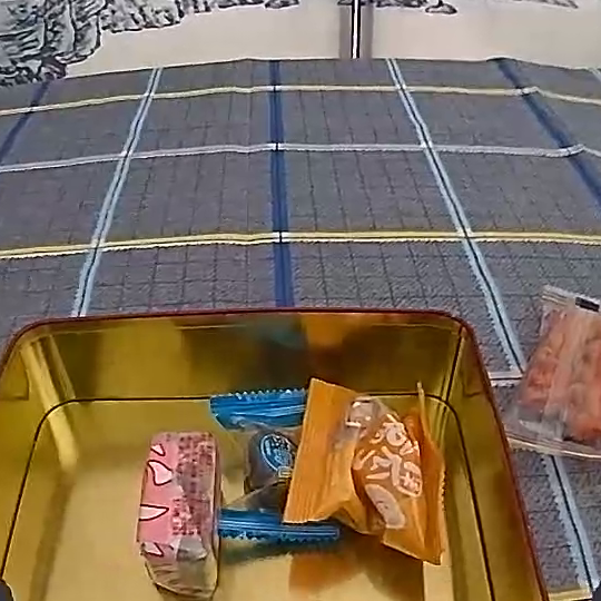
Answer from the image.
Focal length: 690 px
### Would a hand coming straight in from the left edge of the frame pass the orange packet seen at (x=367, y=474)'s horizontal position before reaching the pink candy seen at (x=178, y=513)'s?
No

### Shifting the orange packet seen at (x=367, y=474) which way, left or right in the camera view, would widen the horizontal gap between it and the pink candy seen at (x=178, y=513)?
Right

